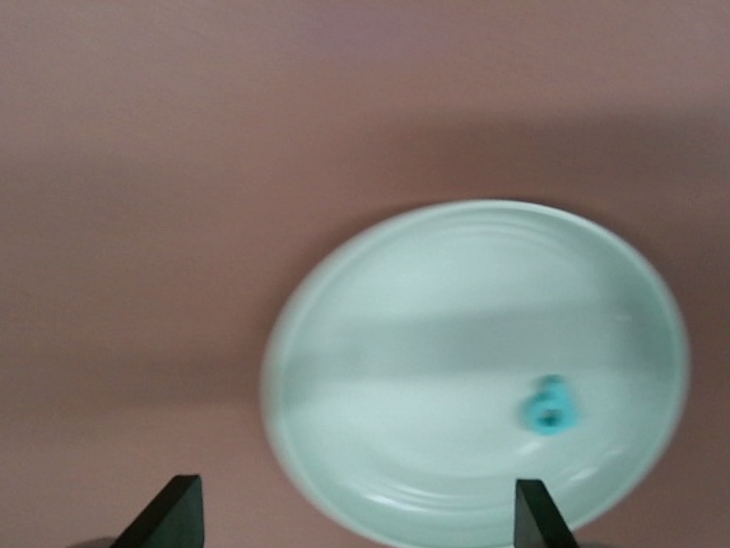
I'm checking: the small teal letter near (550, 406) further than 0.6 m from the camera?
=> No.
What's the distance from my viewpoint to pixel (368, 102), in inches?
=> About 9.2 in.
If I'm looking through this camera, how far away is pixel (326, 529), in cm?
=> About 31.9 cm.
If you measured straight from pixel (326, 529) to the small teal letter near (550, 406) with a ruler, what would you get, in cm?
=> About 15.3 cm.
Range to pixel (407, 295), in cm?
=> About 25.7 cm.
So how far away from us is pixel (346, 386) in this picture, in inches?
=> About 10.8 in.
